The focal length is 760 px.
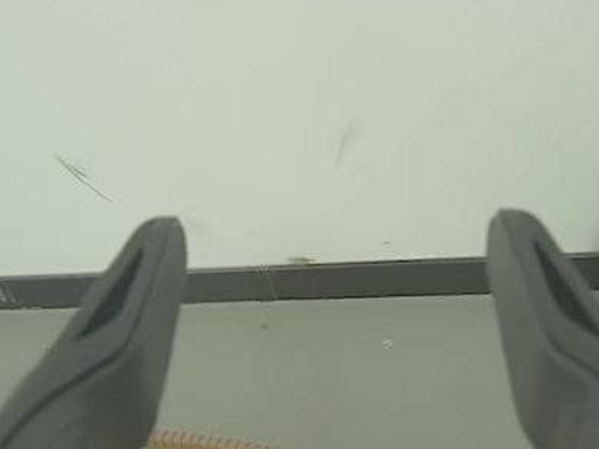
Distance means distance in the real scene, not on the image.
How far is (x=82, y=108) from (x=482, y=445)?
0.443 m

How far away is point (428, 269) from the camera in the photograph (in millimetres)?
741

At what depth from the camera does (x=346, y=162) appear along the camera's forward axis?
66.8cm

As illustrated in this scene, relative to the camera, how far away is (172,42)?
0.613 metres

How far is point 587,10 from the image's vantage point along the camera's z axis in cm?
54.0

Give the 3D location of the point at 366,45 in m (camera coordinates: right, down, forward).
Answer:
(0.052, -0.138, 0.588)

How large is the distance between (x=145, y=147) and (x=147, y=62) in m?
0.091

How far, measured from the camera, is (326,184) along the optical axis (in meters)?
0.690

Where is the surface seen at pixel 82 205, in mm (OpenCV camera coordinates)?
(-213, -19, 756)

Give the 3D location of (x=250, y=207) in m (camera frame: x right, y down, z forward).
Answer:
(-0.045, -0.017, 0.723)

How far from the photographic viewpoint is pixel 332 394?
0.700 meters

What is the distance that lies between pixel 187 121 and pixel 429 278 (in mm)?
277

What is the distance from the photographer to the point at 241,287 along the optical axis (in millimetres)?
796

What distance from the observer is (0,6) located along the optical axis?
615 millimetres

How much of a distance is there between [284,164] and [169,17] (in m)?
0.163

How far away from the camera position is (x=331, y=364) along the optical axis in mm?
726
